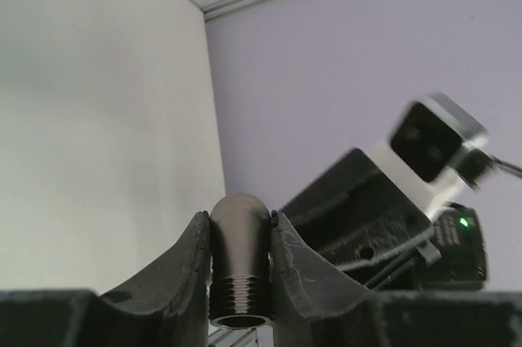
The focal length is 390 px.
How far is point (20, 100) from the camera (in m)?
0.43
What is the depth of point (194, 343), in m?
0.09
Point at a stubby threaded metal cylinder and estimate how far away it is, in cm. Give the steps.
Location: (240, 219)
Endpoints: (240, 193), (240, 328)
Size in the image = 328 - 193 = 135 px
Real size ≈ 4.4 cm
Depth = focal length × real size / size in the image = 390 × 4.4 / 135 = 12.7 cm
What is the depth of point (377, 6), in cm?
85.0
